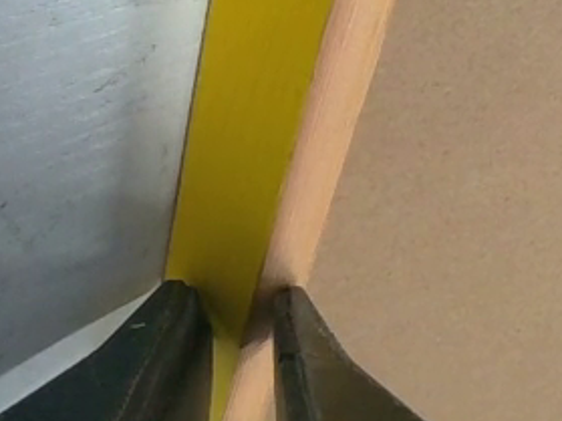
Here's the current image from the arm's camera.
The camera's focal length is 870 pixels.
[request] What's the depth of the point at (37, 180) in this frame? Report lengths in millimetres.
[reply] 114 mm
[request] What's the depth of the point at (216, 276) in this frame? Report lengths in millimetres.
[reply] 141 mm
[request] What's the depth of the point at (220, 125) in this frame? Report lengths in millimetres.
[reply] 126 mm
[request] What's the depth of the point at (488, 329) in this frame? Report lengths in millimetres.
[reply] 192 mm
